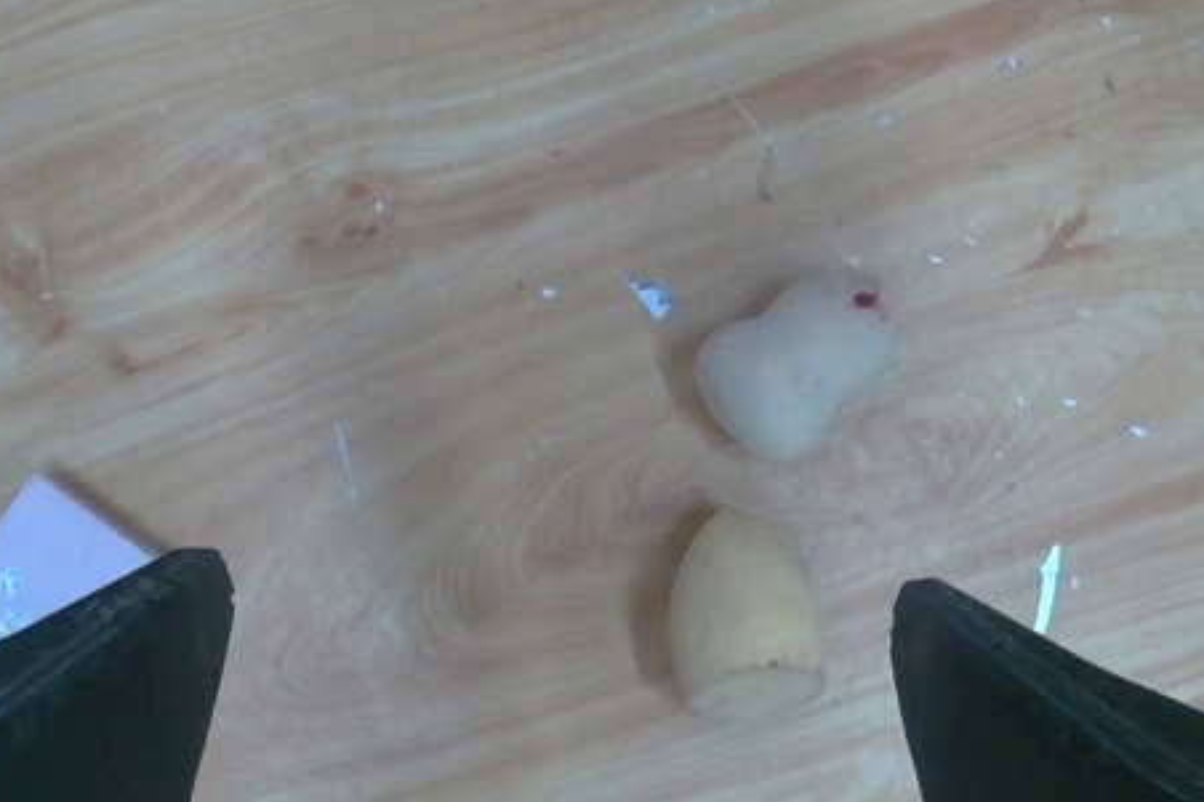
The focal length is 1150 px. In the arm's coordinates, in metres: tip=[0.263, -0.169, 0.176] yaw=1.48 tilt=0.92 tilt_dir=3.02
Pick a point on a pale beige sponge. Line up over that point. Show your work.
Pale beige sponge: at (744, 600)
Going straight down, the gripper lands at: (543, 548)
Gap right in the image ≈ 0.048 m
Gap up in the image ≈ -0.011 m
Image right, in the arm's axes = (cos(yaw), sin(yaw)) = (cos(1.48), sin(1.48)) = (0.091, 0.996)
Image up, in the arm's axes = (-sin(yaw), cos(yaw)) = (-0.996, 0.091)
Move = gap right * image right + gap up * image up = 0.048 * (0.091, 0.996) + (-0.011) * (-0.996, 0.091) = (0.015, 0.047) m
Goal = tip + move = (0.263, -0.169) + (0.015, 0.047) = (0.278, -0.122) m
Length of the move = sqrt(0.015^2 + 0.047^2) = 0.049 m
Lined up already (within 0.02 m)? 0.049 >= 0.02, so no
